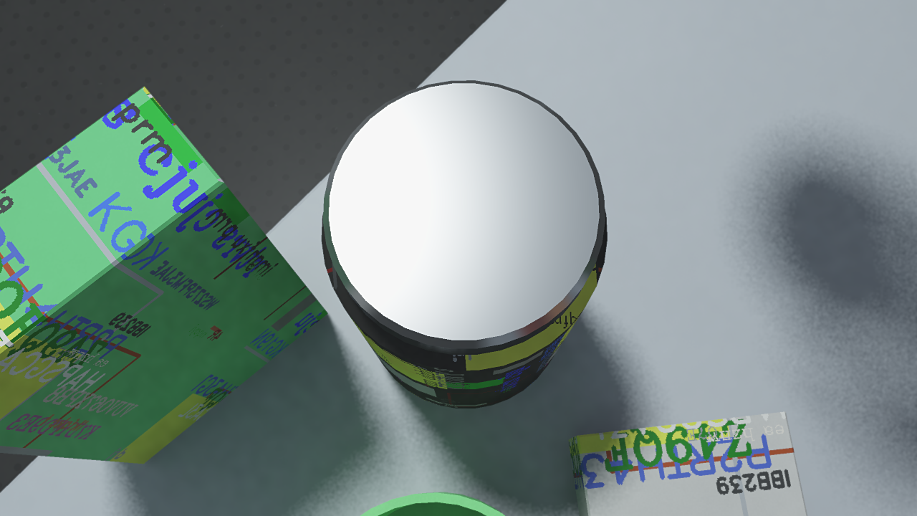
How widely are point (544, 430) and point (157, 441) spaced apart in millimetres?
161

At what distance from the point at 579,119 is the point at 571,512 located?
0.585ft

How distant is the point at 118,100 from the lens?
1203 mm

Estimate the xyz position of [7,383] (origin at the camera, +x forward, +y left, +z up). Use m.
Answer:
(0.222, 0.117, -0.033)

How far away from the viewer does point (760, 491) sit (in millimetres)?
330

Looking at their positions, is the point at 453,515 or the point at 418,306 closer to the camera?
the point at 418,306

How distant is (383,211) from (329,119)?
3.226ft

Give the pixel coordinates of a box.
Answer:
(132, 292)

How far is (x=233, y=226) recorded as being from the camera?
0.243 metres

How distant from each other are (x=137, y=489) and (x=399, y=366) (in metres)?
0.155

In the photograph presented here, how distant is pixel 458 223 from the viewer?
23.7 cm

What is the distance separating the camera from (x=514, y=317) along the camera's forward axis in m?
0.230

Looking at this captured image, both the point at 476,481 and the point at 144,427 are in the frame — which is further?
the point at 476,481

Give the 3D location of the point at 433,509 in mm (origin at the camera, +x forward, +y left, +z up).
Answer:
(355, 11, -104)

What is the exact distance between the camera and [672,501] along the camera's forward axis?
329 millimetres

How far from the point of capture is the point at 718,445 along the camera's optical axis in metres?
0.335

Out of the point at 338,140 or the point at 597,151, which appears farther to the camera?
the point at 338,140

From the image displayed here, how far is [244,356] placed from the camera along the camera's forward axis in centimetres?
34.5
